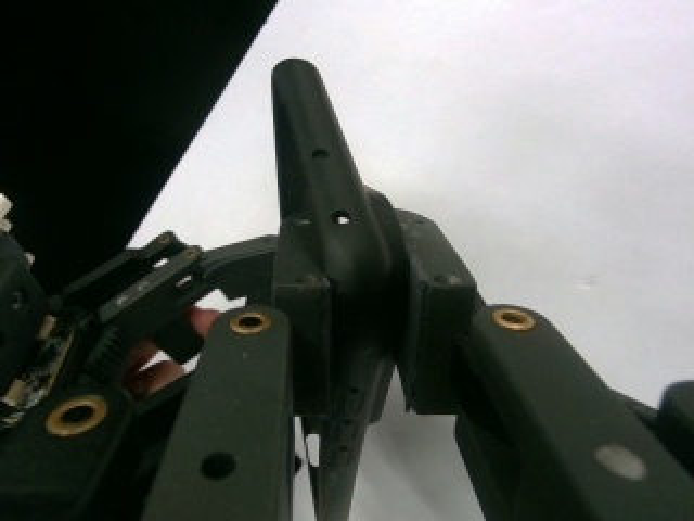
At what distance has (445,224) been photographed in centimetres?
26.0

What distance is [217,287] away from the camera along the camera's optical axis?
0.629 ft

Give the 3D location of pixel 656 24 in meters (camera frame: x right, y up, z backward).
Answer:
(0.147, 0.112, -0.231)

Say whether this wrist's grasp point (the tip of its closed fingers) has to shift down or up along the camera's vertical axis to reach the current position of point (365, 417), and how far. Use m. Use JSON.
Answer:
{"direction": "down", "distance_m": 0.028}

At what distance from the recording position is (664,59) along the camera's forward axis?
8.77 inches

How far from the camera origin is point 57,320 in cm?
18.8

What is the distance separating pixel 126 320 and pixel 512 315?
0.157m

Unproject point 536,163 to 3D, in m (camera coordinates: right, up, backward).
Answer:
(0.095, 0.048, -0.242)

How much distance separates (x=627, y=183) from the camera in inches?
8.34

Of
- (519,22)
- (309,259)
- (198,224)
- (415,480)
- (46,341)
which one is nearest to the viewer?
(309,259)

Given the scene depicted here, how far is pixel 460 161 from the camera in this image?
10.62 inches

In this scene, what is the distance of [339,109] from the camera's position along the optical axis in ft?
1.170

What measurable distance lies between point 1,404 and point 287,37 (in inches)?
15.53

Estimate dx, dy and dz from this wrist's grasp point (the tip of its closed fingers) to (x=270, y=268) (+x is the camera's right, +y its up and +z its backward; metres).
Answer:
(-0.033, 0.003, -0.074)

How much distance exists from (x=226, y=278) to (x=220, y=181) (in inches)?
10.12

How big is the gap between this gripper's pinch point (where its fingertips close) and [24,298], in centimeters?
13.7

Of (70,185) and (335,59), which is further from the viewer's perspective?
(70,185)

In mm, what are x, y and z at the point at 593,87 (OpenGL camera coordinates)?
(121, 85, -239)

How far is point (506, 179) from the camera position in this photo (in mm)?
248

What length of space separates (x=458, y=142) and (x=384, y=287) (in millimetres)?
213

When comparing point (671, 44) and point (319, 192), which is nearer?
point (319, 192)

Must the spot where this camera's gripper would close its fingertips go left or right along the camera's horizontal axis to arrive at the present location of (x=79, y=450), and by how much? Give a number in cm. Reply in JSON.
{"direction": "left", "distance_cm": 3.2}

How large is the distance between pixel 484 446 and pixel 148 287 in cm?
15.2

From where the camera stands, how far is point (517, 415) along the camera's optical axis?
0.059 m

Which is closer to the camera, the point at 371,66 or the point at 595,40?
the point at 595,40

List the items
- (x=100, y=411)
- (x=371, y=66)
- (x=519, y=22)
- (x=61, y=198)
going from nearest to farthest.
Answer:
(x=100, y=411), (x=519, y=22), (x=371, y=66), (x=61, y=198)

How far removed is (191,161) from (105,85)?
0.392 meters
